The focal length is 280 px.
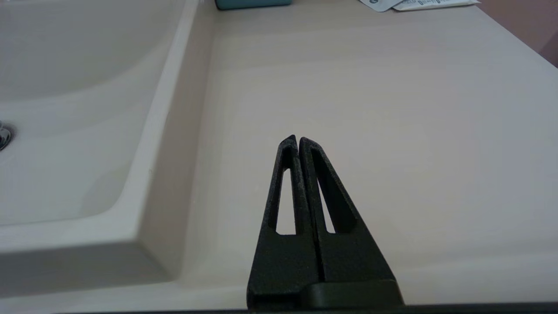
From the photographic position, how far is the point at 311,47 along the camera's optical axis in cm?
35.7

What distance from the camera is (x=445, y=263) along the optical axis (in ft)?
0.599

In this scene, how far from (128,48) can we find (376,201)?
37.2 cm

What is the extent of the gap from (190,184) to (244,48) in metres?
0.215

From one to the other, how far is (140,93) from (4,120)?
19.4 centimetres

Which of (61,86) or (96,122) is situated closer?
(96,122)

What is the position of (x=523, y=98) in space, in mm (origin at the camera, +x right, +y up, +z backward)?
(242, 59, -276)

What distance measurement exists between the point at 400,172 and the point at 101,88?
15.82 inches

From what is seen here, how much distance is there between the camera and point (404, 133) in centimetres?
25.6

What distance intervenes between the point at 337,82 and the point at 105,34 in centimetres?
31.1

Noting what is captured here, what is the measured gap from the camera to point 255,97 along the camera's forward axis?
301mm

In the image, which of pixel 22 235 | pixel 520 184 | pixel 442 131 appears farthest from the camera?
pixel 442 131

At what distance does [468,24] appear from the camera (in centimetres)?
37.0

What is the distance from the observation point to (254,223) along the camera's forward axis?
0.689 feet

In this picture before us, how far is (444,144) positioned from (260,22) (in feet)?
0.982

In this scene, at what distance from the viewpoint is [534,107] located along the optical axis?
10.52 inches

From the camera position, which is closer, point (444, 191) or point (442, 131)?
point (444, 191)

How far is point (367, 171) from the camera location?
0.765ft

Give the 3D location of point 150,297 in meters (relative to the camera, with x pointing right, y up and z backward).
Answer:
(-0.085, -0.091, -0.182)

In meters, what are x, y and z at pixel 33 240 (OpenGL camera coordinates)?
(-0.128, -0.043, -0.144)

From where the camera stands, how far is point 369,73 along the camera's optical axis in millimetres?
317

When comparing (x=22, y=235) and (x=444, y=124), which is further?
(x=444, y=124)

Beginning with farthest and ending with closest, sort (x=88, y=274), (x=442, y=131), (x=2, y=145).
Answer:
(x=2, y=145) > (x=442, y=131) > (x=88, y=274)
